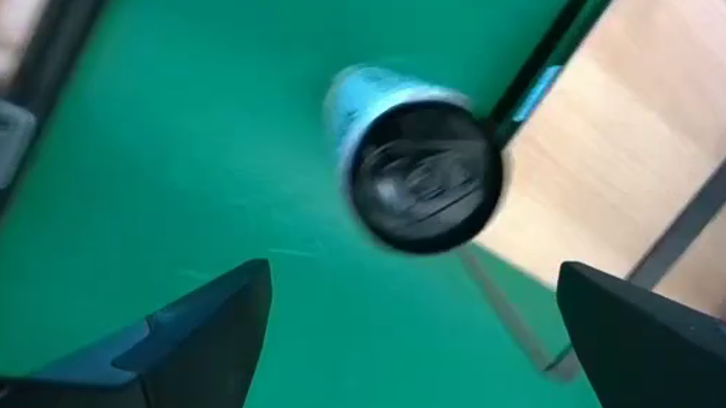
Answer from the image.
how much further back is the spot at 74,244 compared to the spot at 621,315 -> Just about 221 millimeters.
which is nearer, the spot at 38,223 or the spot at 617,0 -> Should be the spot at 617,0.
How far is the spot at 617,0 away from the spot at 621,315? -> ~230 millimeters
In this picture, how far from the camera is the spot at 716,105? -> 276 millimeters, roughly.
